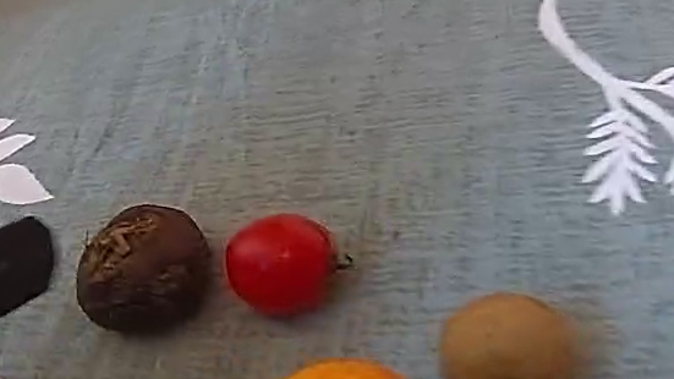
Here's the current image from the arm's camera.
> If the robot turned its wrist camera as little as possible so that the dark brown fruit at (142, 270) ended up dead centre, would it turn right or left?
left
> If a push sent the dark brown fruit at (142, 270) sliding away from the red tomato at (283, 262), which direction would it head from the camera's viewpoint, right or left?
left
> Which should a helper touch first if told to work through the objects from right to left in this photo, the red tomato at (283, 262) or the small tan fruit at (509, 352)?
the small tan fruit
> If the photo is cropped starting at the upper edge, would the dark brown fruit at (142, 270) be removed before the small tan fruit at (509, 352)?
yes
